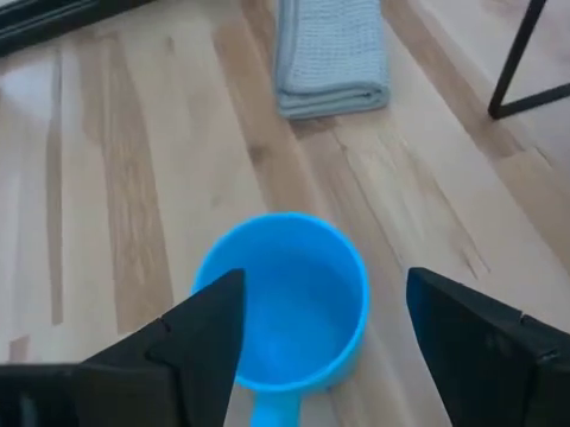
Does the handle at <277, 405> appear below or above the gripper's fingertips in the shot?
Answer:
below
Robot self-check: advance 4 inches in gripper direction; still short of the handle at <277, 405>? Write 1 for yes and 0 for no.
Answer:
0
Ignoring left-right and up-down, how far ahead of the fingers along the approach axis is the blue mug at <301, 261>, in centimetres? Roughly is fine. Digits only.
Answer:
12
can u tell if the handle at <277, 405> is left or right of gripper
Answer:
left
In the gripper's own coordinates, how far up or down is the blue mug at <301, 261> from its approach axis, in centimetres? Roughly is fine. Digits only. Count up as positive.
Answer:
-5
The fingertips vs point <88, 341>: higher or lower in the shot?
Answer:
higher
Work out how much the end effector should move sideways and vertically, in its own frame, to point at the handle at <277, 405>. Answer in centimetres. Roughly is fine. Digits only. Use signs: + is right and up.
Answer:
(-2, -9)
